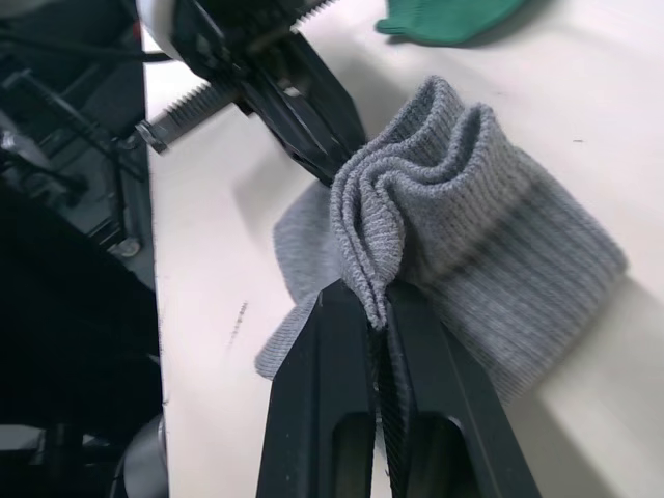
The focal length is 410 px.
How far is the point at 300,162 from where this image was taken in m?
0.15

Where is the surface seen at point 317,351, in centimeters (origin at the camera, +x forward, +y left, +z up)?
(6.8, 0.2, -1.7)

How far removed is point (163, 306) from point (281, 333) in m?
0.11

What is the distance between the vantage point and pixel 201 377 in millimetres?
162

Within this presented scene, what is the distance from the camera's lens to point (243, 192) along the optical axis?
0.21 m

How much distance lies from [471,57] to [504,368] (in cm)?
15.6

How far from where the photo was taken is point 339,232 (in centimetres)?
9.0

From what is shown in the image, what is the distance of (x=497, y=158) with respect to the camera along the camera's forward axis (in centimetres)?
8.8

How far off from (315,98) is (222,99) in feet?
0.15

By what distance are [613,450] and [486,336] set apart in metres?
0.04

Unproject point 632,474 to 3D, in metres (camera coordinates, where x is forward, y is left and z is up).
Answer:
(0.091, -0.069, -0.051)

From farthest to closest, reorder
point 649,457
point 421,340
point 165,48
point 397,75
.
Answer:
point 397,75 → point 165,48 → point 649,457 → point 421,340

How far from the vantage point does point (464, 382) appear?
64mm

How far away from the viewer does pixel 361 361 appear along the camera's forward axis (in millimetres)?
66

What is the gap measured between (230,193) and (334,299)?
0.15 meters

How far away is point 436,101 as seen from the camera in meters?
0.10

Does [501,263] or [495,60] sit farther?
[495,60]

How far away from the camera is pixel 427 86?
0.325ft

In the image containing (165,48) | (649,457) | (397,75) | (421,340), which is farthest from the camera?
(397,75)

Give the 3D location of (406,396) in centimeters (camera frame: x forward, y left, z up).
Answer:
(6.4, -1.2, -2.3)

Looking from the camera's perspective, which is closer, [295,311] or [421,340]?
[421,340]

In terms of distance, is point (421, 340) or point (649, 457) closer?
point (421, 340)
